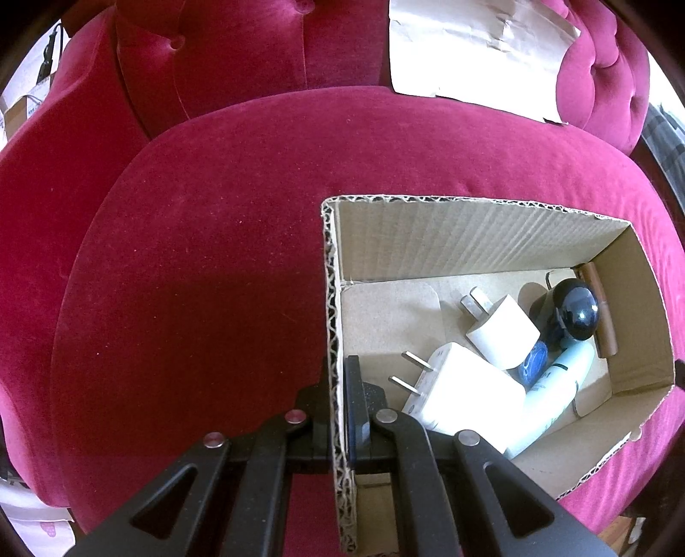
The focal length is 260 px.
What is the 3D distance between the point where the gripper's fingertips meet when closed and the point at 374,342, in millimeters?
22

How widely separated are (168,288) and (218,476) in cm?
13.7

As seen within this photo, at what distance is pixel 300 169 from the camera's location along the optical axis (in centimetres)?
18.7

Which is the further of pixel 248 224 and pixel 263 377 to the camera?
pixel 248 224

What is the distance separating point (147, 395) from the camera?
12.2 cm

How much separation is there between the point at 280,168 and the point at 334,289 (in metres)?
0.158

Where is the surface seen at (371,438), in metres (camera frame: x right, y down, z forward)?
(0.010, 0.043, 0.071)

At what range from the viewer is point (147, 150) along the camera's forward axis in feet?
0.787

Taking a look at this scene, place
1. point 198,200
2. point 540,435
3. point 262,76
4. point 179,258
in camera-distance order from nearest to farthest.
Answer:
point 540,435 < point 179,258 < point 198,200 < point 262,76

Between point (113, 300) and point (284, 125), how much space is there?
224 millimetres

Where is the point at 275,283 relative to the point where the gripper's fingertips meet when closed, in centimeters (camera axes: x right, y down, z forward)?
(-3.5, -4.2, 1.7)

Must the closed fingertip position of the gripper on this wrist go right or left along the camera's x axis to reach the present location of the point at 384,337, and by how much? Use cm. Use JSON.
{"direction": "right", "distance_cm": 2.4}

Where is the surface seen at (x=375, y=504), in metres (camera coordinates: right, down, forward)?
(0.019, 0.106, 0.101)

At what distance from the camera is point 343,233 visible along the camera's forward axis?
10.4cm

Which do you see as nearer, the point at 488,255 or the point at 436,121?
the point at 488,255

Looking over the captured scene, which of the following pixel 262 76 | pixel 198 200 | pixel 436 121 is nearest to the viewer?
pixel 198 200

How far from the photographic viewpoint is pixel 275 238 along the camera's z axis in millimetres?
161

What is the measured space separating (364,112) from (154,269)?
242mm

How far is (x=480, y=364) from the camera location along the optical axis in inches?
3.95

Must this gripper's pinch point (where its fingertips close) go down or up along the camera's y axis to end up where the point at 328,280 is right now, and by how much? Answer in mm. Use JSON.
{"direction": "up", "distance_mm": 39}

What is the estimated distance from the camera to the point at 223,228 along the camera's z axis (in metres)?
0.168

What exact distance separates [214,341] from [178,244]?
0.276 feet

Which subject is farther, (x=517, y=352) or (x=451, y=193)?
(x=451, y=193)

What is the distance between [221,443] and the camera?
0.065 meters

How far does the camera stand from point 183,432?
11.4 cm

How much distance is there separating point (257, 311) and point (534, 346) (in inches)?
6.05

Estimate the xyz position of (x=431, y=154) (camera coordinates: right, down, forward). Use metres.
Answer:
(0.080, -0.119, 0.190)
